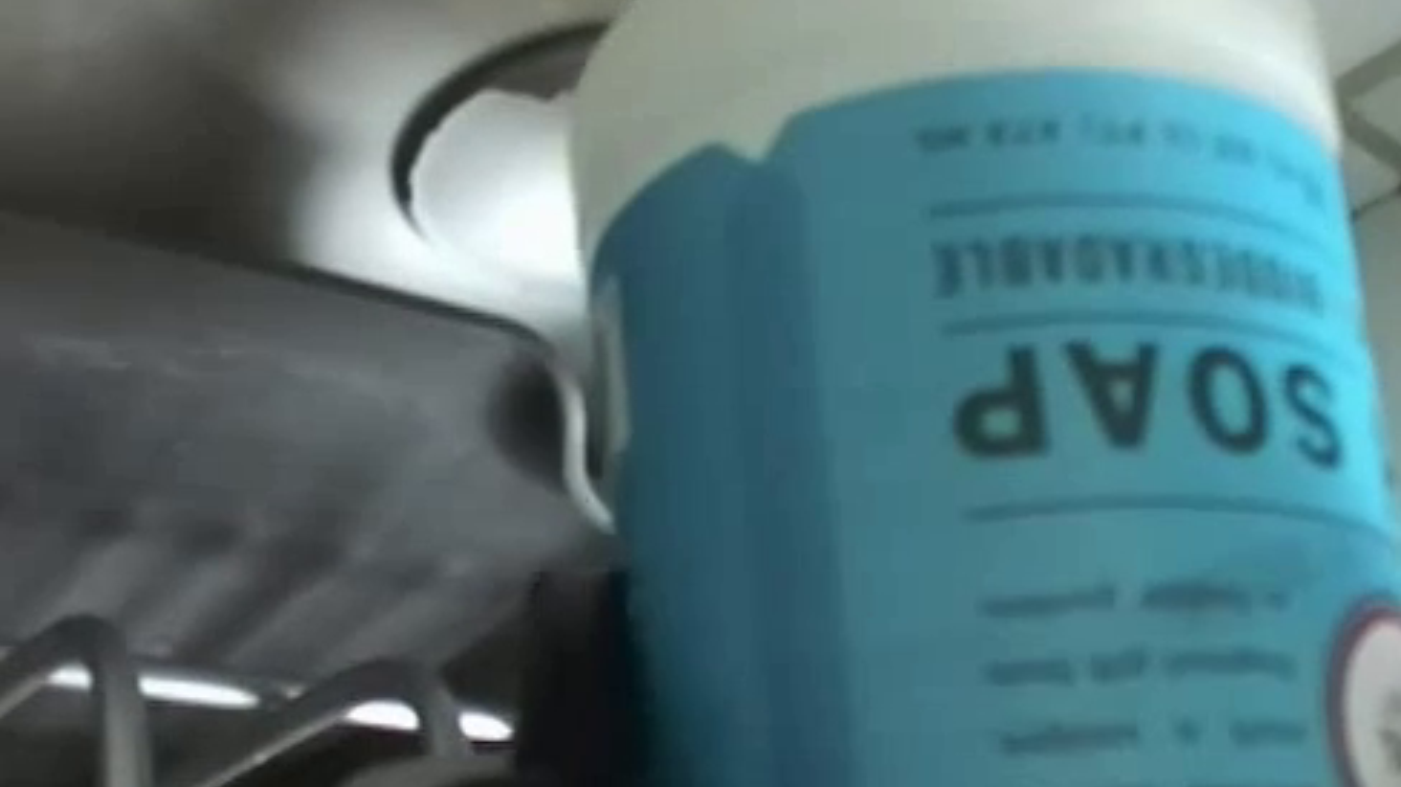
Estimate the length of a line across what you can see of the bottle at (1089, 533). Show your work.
Actual size ≈ 5.5 cm
Endpoints: (629, 611), (1388, 483)
Size in the image = √((1388 - 629)² + (611 - 483)²) = 770 px
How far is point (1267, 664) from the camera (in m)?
0.137
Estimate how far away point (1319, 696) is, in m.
0.138
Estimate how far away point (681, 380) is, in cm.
15.4
